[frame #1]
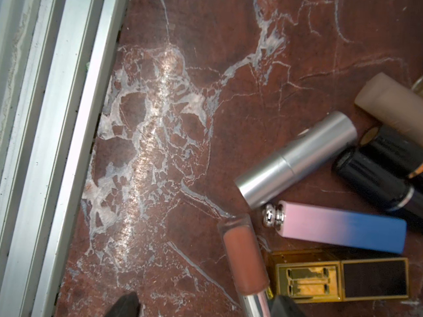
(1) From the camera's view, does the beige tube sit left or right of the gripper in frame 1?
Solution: right
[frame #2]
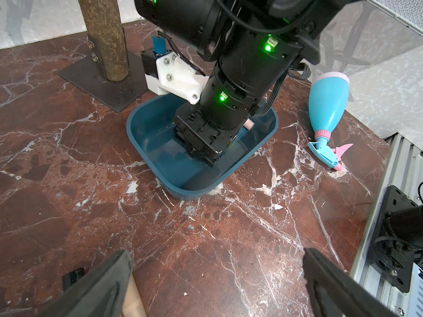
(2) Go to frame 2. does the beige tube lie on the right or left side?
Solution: left
